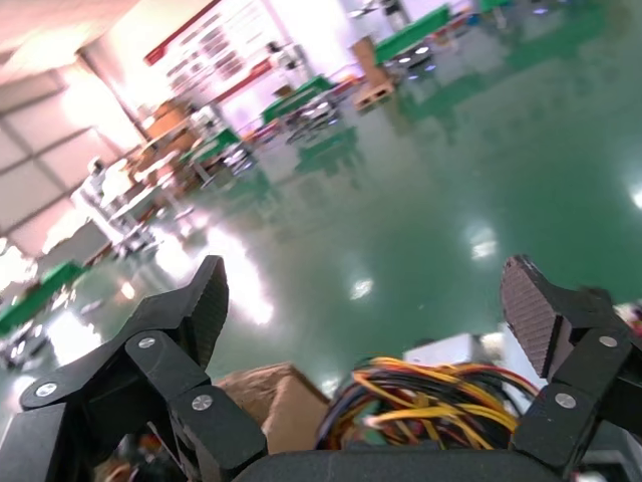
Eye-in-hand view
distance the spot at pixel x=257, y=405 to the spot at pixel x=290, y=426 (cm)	7.6
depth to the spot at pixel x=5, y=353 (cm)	407.5
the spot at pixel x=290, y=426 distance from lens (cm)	37.3
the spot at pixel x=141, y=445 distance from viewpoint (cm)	42.3
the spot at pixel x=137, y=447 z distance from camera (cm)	41.0
